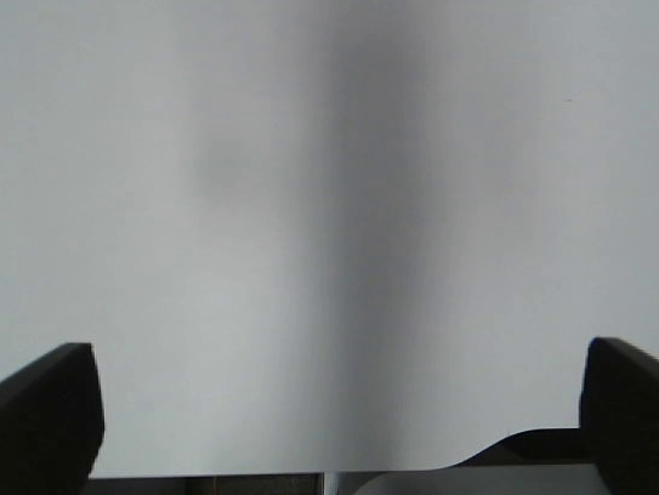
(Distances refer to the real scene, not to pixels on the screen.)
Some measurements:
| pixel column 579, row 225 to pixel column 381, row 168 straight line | 0.10 m |
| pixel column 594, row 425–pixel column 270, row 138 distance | 0.20 m |
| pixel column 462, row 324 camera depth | 0.31 m |
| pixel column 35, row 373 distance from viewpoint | 0.10 m |
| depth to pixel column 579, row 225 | 0.30 m |
